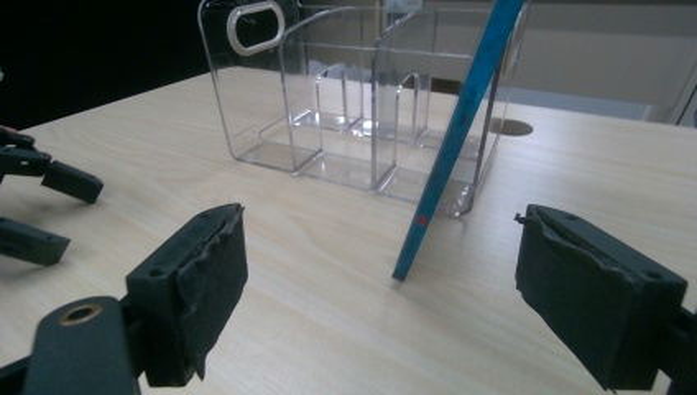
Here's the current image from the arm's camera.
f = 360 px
Camera-to-point (x=122, y=168) range? Give it in cm. Roughly is fine. Digits only.
36

So how far away from us is point (x=183, y=134) in this picture? Give it in cm. Roughly is fine. Digits only.
43

Which one is deeper in the image, the organizer at (x=329, y=107) or point (x=250, y=379)?
organizer at (x=329, y=107)

In three-dimensional space, how far apart are point (x=359, y=148) and point (x=239, y=61)? Give it in cm. Roughly is fine. Digits only.
14

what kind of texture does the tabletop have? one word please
woodgrain

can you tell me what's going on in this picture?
a robot gripper's dark jaws are open over a light wooden table, with a thin blue object leaning against a clear plastic organizer.

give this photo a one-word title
gripper

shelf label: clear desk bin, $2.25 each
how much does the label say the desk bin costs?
$2.25 each

